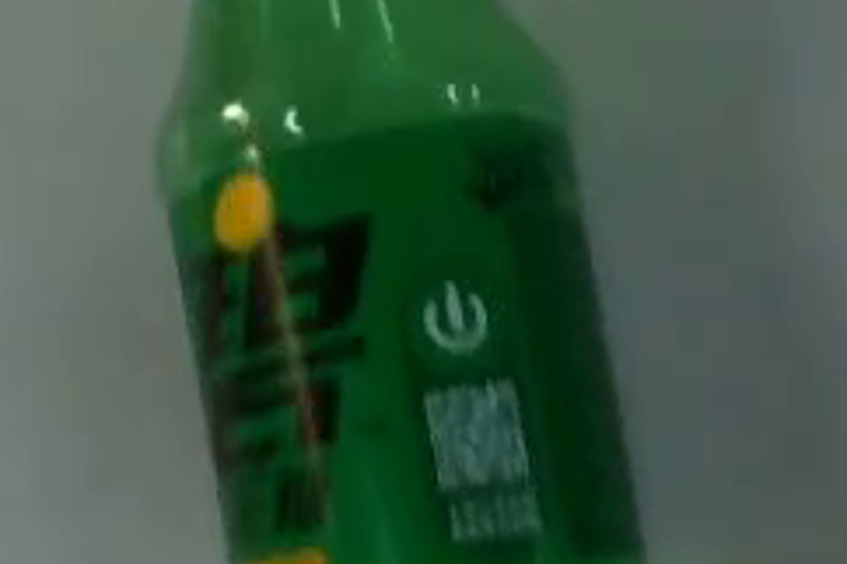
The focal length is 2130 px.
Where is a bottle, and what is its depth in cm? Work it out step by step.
Location: (365, 162)
Opposite edges: (209, 413), (601, 339)
Size in the image = √((601 - 209)² + (413 - 339)²) = 399 px
True size ≈ 5.4 cm
Distance = focal length · true size / size in the image = 2130 · 5.4 / 399 = 28.8 cm
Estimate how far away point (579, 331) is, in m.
0.286
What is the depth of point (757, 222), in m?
0.333
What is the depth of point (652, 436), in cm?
33.0
